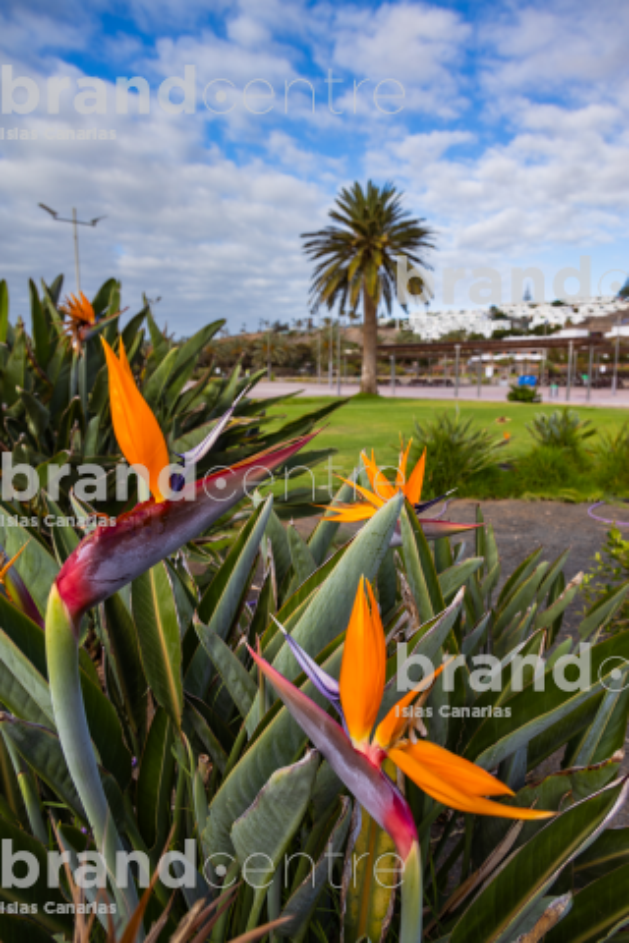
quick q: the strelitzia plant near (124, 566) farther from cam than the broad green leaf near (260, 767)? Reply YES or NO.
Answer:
NO
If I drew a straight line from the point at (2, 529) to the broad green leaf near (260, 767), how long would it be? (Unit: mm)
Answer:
Roughly 345 mm
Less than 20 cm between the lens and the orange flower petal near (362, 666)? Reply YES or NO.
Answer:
NO
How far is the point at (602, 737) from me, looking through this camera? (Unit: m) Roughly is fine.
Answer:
Roughly 0.63 m
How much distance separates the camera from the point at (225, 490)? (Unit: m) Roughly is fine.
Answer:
Roughly 0.45 m
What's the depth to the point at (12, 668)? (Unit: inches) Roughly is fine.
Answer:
Roughly 22 in
